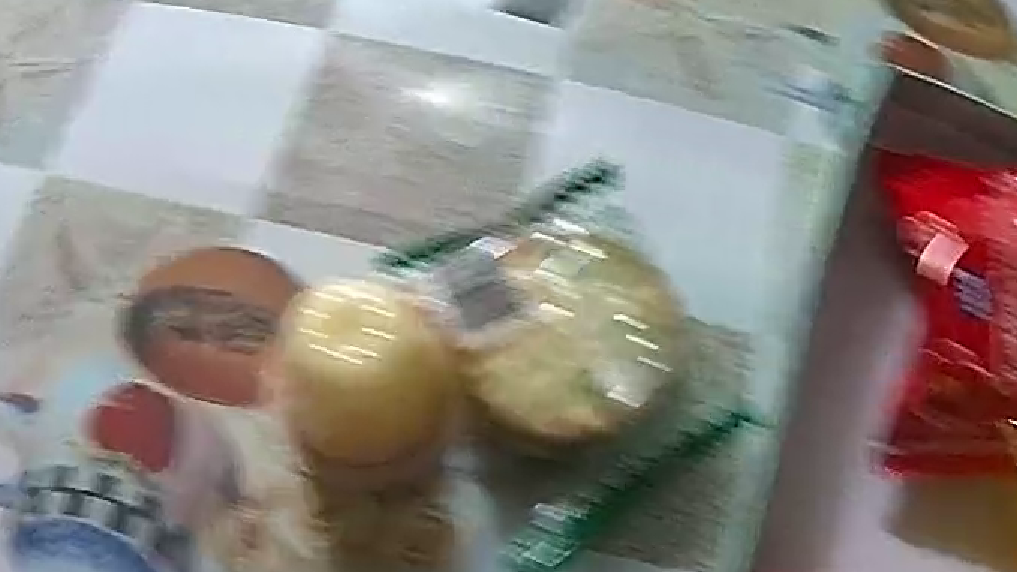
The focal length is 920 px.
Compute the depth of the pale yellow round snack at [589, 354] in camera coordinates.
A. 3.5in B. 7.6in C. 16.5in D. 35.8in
B
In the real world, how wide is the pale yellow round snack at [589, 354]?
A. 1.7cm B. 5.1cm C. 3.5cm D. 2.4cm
C
